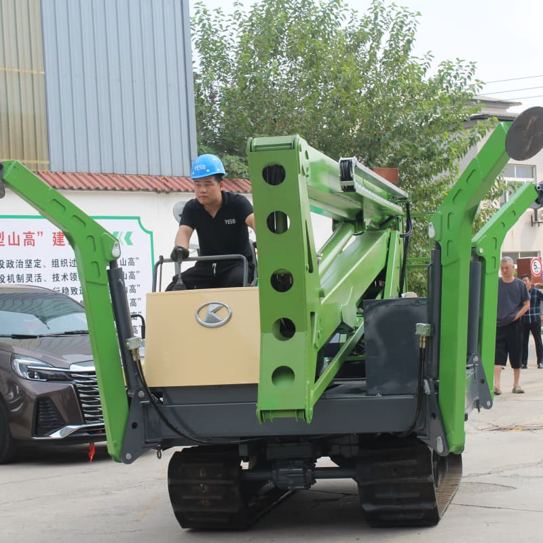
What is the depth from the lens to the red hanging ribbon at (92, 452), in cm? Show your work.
Edges: (93, 443), (90, 462)
Physical span parallel to the image plane ≈ 19.3 cm
Span in pixels = sqrt((93 - 90)^2 + (462 - 443)^2) = 19 px
Focal length ≈ 960 px
Distance from the camera = focal length * physical span / span in pixels = 960 * 19.3 / 19 = 975.2 cm
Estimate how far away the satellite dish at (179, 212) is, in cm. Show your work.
Edges: (183, 200), (177, 222)
Physical span parallel to the image plane ≈ 17.5 cm
Span in pixels = sqrt((183 - 177)^2 + (222 - 200)^2) = 23 px
Distance from the camera = focal length * physical span / span in pixels = 960 * 17.5 / 23 = 730.4 cm
